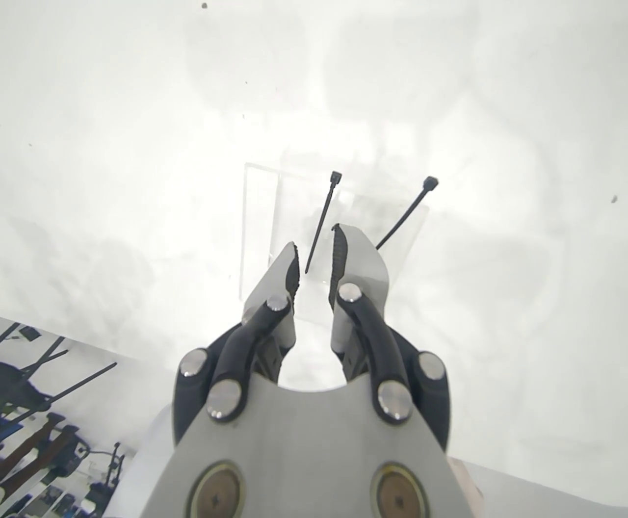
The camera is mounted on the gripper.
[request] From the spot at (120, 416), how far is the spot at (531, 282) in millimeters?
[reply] about 3811 mm
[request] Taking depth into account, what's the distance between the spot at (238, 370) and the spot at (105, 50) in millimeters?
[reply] about 209 mm
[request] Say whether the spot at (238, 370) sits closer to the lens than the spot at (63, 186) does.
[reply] yes
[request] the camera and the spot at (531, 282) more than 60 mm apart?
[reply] yes
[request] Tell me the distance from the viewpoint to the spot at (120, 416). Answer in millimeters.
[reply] about 2444 mm
